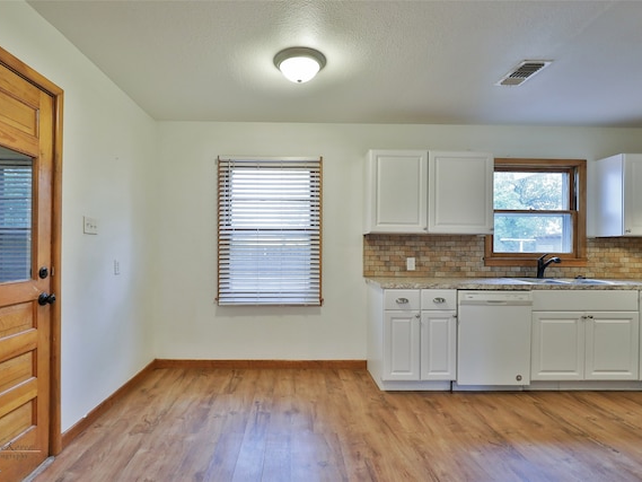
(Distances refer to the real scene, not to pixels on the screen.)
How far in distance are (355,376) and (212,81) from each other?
2735 millimetres

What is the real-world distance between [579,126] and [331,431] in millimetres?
3632

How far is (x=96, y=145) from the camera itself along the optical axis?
86.8 inches

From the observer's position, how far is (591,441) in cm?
210

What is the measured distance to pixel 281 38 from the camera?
1930 millimetres

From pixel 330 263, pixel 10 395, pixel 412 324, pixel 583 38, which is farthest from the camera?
pixel 330 263

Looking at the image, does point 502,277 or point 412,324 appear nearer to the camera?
point 412,324

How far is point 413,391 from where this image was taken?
9.05ft

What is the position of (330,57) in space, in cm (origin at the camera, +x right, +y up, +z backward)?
(5, 116, -211)

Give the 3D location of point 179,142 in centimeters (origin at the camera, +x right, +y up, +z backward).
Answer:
(-137, 95, -319)

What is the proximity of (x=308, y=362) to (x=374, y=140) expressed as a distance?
7.41 feet

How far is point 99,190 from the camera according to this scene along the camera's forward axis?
7.39 ft

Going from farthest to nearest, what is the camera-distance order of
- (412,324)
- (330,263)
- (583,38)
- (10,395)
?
(330,263) > (412,324) > (583,38) > (10,395)

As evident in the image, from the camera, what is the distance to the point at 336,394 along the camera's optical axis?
2.67m

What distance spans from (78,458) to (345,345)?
2165 mm

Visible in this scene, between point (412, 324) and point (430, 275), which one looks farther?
point (430, 275)

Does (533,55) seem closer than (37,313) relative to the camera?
No

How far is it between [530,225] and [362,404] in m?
2.42

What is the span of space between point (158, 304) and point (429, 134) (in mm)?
3108

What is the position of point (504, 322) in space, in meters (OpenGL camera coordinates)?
(1.46, -0.65, -2.73)

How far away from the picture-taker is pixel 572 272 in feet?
11.0

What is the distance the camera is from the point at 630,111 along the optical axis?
9.93 ft

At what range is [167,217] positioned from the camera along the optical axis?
3.16 m
